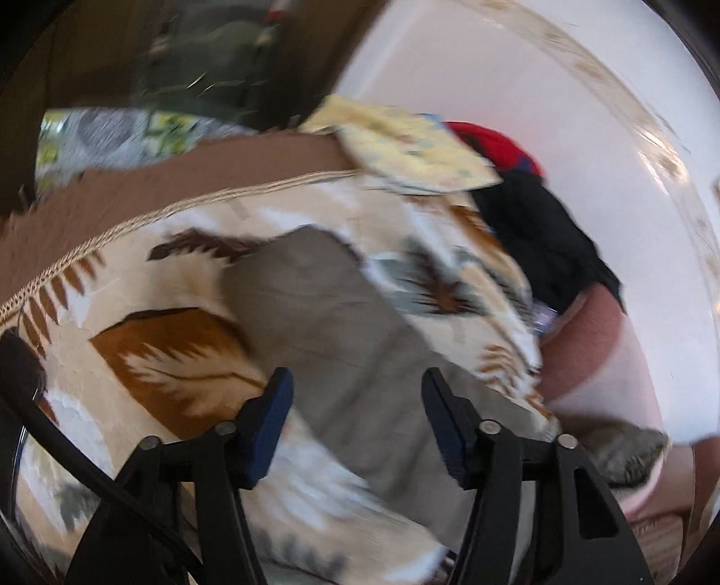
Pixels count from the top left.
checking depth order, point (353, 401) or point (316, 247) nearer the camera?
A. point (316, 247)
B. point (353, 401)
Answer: B.
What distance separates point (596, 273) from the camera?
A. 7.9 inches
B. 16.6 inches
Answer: B.
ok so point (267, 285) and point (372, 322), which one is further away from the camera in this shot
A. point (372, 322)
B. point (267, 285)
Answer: A.
